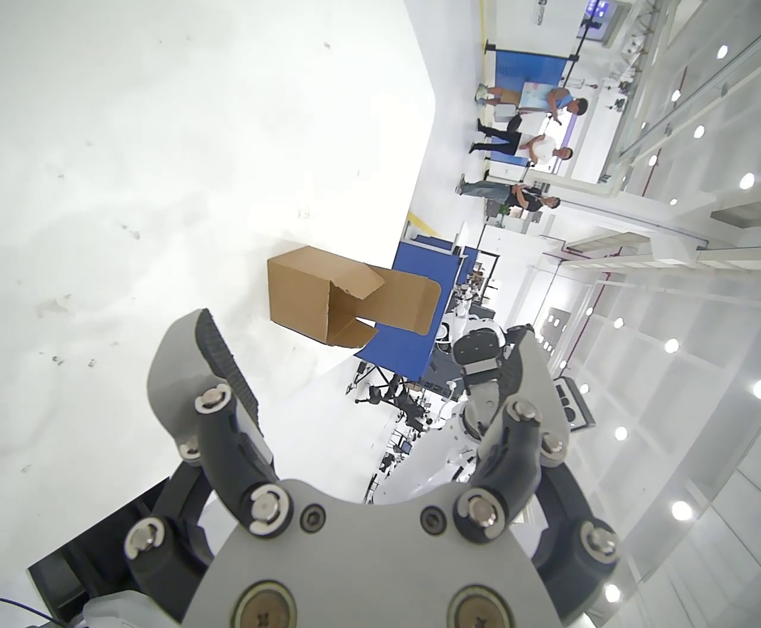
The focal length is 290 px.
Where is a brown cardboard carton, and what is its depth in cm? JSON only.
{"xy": [318, 291], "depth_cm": 29.9}
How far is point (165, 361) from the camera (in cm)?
7.8
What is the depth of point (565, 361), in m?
6.397
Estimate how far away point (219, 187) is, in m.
0.224
